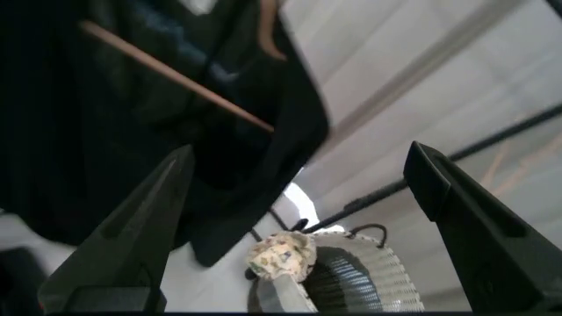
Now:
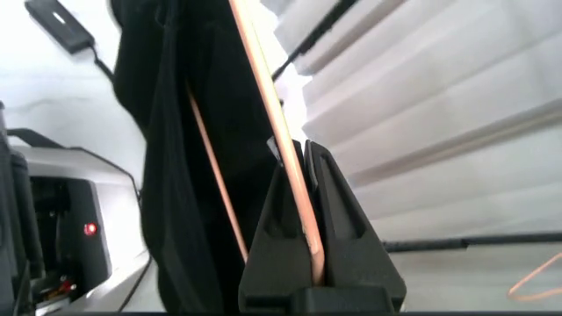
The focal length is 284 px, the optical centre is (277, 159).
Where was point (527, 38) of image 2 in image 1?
out of view
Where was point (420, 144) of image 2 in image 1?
[358, 100]
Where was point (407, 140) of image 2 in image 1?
[345, 100]
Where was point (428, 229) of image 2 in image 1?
[390, 175]
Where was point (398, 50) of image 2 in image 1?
[311, 18]
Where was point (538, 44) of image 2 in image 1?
out of view
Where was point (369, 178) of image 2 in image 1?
[323, 148]
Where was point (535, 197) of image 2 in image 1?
[466, 114]
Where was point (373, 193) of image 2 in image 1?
[332, 160]
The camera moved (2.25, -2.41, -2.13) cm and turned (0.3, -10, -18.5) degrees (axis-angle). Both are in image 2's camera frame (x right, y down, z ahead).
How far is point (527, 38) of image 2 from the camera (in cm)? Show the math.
In image 1: out of view, so can't triangulate
Depth ≈ 71.2 cm
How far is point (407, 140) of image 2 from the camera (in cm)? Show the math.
In image 1: (345, 100)
Lens distortion: small
With the camera's turn undone = (345, 100) rotated by (-0.3, 10, 18.5) degrees = (416, 132)
Parallax in x = 416 − 407 = 9 px, too small to triangulate
Depth ≈ 104.0 cm
